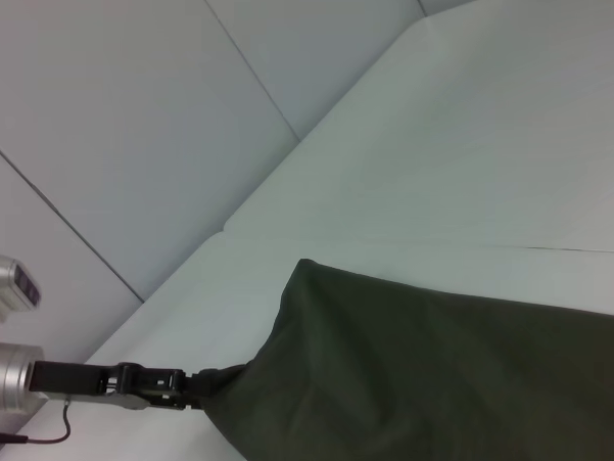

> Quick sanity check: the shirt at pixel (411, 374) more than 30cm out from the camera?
yes
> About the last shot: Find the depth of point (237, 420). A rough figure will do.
57cm
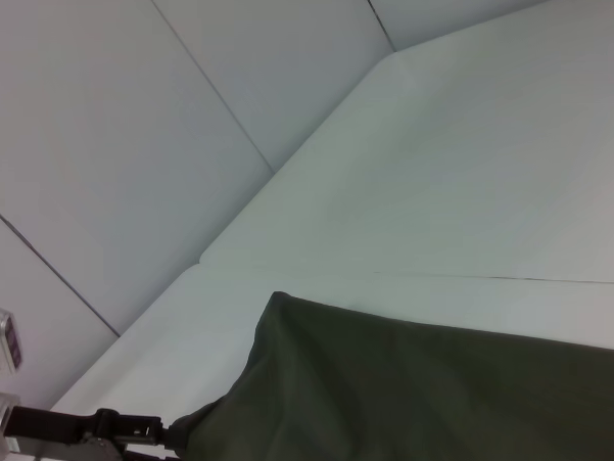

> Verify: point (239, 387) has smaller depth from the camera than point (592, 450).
no
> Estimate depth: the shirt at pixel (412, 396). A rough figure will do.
49cm
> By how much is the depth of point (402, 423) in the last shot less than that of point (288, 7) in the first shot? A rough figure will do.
59cm
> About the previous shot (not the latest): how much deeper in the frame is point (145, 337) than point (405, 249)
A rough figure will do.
19cm
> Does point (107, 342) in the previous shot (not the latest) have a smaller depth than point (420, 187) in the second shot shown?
no
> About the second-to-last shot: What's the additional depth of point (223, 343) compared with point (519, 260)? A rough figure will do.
18cm
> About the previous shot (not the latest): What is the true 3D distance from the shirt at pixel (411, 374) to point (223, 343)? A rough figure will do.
28cm
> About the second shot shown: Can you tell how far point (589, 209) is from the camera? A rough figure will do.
55cm
